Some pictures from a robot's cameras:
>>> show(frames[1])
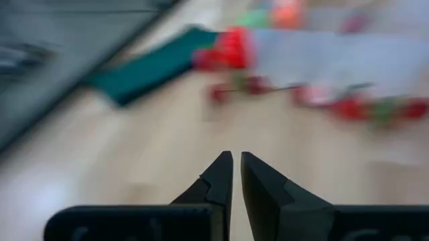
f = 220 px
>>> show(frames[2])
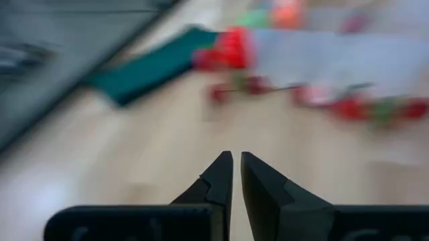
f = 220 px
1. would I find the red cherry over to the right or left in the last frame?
Right.
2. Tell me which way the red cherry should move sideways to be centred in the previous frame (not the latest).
Left.
